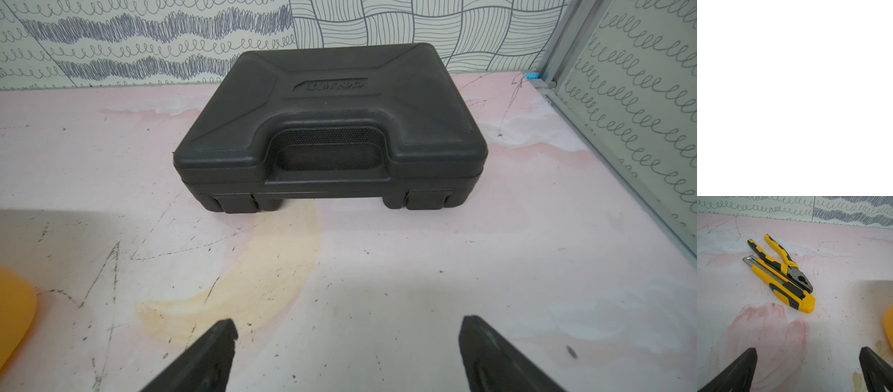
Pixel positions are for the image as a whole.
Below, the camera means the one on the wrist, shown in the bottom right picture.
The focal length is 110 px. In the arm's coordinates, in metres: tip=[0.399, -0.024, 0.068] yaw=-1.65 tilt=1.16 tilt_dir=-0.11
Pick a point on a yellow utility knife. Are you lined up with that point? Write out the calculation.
Yellow utility knife: pixel (784, 287)
Where the gripper would land, going straight down: (805, 363)
Error right in the picture ~ -0.036 m
Error up in the picture ~ 0.093 m
Picture right, in the arm's axes = (cos(yaw), sin(yaw)) = (cos(-1.65), sin(-1.65)) = (-0.079, -0.997)
Picture up, in the arm's axes = (-sin(yaw), cos(yaw)) = (0.997, -0.079)
Move = error right * picture right + error up * picture up = -0.036 * (-0.079, -0.997) + 0.093 * (0.997, -0.079) = (0.096, 0.029) m
Goal = tip + move = (0.399, -0.024) + (0.096, 0.029) = (0.495, 0.005) m
Distance to move = sqrt(0.096**2 + 0.029**2) = 0.100 m
Lined up (within 0.02 m)? 0.100 >= 0.02, so no
